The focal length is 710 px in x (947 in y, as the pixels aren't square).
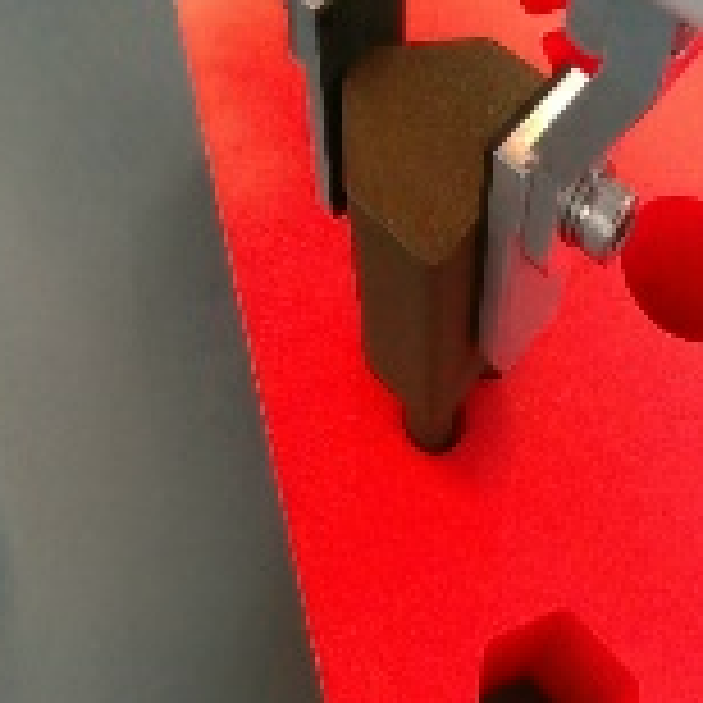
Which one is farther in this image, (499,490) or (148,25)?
(148,25)

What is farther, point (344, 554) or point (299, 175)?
point (299, 175)

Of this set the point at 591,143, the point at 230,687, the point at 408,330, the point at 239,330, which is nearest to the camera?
the point at 591,143

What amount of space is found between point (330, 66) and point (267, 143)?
7.2 cm

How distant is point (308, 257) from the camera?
0.602 ft

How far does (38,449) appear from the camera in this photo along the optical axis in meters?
0.212

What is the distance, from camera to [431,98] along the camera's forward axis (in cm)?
12.6

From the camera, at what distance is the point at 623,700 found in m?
0.134

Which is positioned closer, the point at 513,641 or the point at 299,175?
the point at 513,641

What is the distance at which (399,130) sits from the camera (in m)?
0.124

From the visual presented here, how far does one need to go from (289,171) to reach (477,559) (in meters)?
0.096

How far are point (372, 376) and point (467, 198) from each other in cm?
5.8

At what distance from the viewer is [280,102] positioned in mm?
208

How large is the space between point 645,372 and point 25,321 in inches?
7.27

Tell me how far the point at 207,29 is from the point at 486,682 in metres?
0.164

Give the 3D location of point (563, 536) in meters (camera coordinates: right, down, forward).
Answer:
(0.044, 0.029, 0.145)

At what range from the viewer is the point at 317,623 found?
0.468 feet

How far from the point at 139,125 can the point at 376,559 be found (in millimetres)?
169

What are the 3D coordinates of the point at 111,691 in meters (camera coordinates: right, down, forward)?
(-0.061, 0.065, 0.182)

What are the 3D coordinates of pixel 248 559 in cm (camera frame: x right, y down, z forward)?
(-2.8, 4.3, 19.5)

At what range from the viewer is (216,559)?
19.6cm

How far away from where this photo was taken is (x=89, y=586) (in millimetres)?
194

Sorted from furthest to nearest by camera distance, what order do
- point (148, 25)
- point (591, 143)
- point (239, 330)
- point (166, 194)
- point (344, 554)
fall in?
point (148, 25) → point (166, 194) → point (239, 330) → point (344, 554) → point (591, 143)
